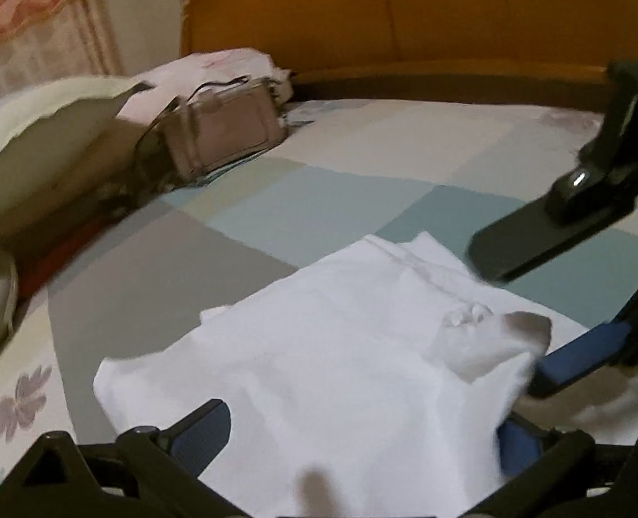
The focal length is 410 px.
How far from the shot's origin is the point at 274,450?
7.50 inches

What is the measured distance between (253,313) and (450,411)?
6.38 inches

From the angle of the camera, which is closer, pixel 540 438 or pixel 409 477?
pixel 540 438

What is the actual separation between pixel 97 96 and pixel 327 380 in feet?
2.002

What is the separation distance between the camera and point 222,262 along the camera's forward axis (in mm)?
425

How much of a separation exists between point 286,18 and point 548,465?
3.778 feet

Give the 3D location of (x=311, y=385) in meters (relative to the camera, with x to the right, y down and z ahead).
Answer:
(-0.005, 0.070, 0.224)

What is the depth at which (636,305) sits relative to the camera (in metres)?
0.154

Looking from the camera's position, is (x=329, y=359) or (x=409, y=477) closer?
(x=409, y=477)

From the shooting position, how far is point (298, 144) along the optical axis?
698 mm

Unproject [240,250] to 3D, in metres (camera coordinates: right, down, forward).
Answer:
(-0.083, -0.009, 0.435)

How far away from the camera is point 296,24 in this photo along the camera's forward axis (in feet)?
3.148

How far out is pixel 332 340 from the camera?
25.2cm

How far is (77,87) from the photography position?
1.868 feet

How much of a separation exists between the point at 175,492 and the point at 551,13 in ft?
2.345

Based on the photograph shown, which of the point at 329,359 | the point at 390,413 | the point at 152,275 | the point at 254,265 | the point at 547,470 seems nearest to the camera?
the point at 547,470

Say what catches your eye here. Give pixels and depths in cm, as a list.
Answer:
- bed (371, 166): 52.2 cm
- white cloth (339, 371): 22.9 cm

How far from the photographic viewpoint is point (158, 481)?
0.067m
